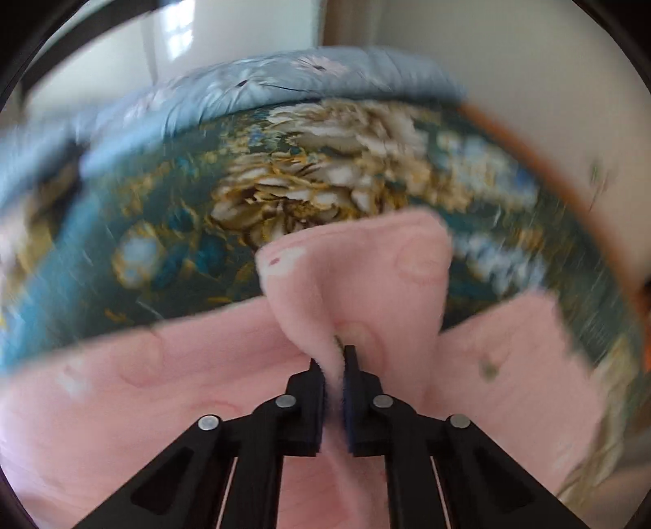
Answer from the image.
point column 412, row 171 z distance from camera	29.2 cm.
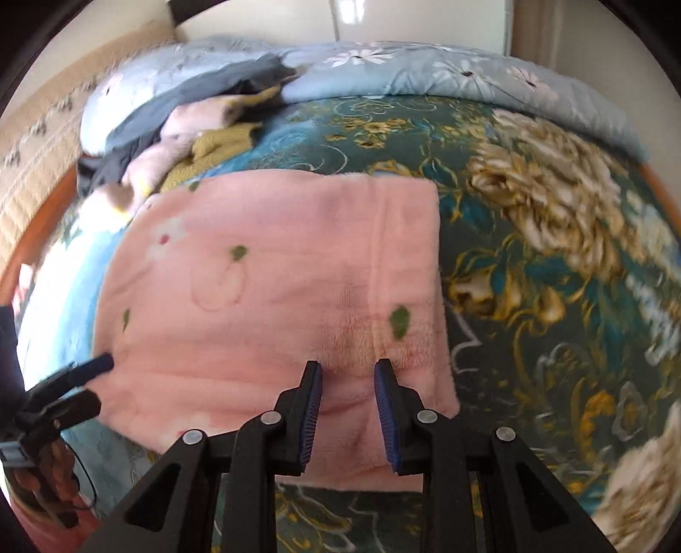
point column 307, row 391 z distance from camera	9.3 cm.
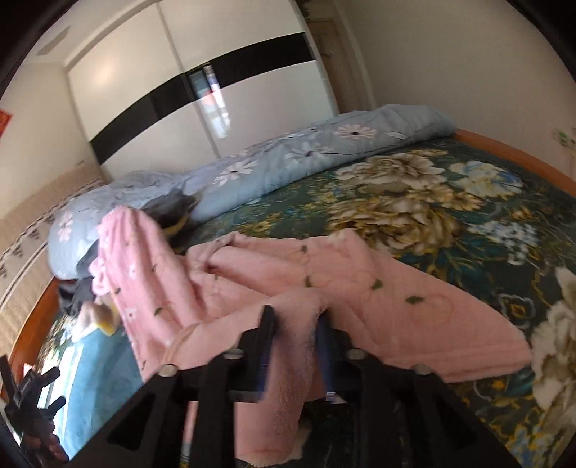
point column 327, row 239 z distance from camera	31.7 cm.
